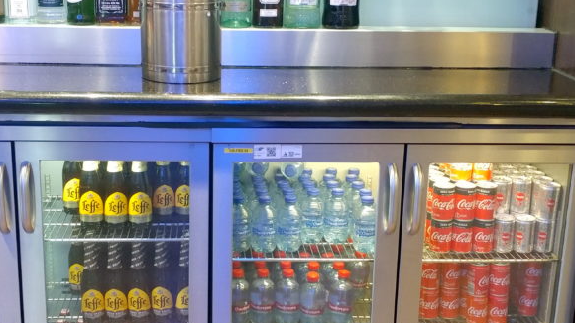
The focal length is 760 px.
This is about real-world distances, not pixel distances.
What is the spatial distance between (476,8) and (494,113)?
70cm

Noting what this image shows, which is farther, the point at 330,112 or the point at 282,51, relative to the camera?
the point at 282,51

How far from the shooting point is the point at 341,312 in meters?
1.97

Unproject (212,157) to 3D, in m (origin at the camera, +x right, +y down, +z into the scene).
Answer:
(-0.17, -0.01, 1.73)

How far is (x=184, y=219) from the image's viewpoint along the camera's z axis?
1853 mm

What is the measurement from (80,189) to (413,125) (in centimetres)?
81

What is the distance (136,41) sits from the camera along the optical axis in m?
2.09

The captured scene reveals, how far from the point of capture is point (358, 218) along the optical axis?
6.30 feet

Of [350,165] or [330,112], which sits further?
[350,165]

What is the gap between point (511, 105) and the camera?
1.73 metres

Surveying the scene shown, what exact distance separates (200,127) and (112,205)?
1.06ft

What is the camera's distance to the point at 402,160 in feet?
5.77

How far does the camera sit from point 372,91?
177 centimetres

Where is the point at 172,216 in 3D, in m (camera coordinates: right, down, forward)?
(-0.28, 0.14, 1.86)

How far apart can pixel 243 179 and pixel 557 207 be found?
0.78 metres

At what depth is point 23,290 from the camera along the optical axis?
178cm

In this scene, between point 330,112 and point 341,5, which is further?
point 341,5

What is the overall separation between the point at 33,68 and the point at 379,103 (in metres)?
0.97

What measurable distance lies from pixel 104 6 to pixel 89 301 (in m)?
0.81

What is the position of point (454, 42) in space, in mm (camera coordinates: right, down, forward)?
(475, -341, 2190)

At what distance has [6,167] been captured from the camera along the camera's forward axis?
66.3 inches
